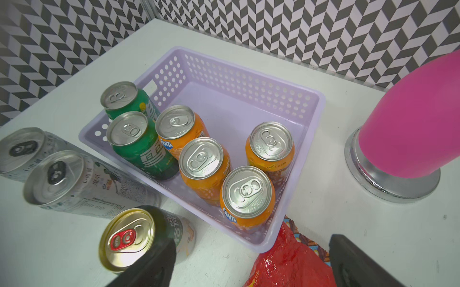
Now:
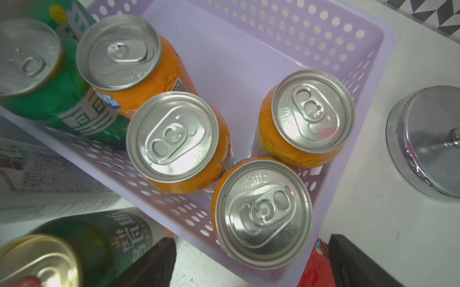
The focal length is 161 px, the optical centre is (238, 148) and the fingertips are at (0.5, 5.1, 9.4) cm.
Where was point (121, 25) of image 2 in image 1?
[175, 109]
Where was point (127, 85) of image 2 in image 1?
[178, 136]
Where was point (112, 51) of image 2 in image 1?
[172, 121]
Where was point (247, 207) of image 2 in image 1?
[238, 189]
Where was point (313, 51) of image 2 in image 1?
[285, 108]
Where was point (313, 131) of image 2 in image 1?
[272, 151]
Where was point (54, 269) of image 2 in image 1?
[141, 225]
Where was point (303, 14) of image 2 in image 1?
[273, 90]
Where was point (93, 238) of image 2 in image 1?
[158, 214]
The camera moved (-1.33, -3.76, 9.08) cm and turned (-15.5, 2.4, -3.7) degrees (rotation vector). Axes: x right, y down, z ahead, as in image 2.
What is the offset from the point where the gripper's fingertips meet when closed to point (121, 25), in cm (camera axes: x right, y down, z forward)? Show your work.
Same point in image 1: (175, 109)
Lens distortion: small
With the camera's turn undone = (175, 109) rotated by (15.5, -2.4, 3.7) degrees = (164, 52)
Disparity in x = 164 - 121 = 43 px
Pixels from centre = 164 - 238 = -74 px
Depth = (focal length * move right - pixels from centre * move ahead) / disparity = (161 * (-1.33) - (-74) * 9.08) / 43 = (-214.13 - (-671.92)) / 43 = 457.79 / 43 = 10.6 cm
Right of the camera ≈ -7.7 cm
Down from the camera ≈ -7.6 cm
From the fingertips = (right, down, depth) - fingertips = (-7.7, -7.6, 10.6) - (0.5, 5.1, 9.4) = (-8.2, -12.7, 1.2) cm
Is that point where the fingertips would close? no
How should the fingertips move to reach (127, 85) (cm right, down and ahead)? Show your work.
Same point in image 1: (178, 136)
Lens distortion: small
With the camera's turn undone = (178, 136) rotated by (15.5, -2.4, 3.7) degrees = (168, 85)
Disparity in x = 168 - 127 = 41 px
Pixels from centre = 168 - 238 = -70 px
Depth = (focal length * move right - pixels from centre * move ahead) / disparity = (161 * (-1.33) - (-70) * 9.08) / 41 = (-214.13 - (-635.6)) / 41 = 421.47 / 41 = 10.3 cm
Right of the camera ≈ -7.2 cm
Down from the camera ≈ -3.8 cm
From the fingertips = (right, down, depth) - fingertips = (-7.2, -3.8, 10.3) - (0.5, 5.1, 9.4) = (-7.7, -8.9, 0.9) cm
Is that point where the fingertips would close? no
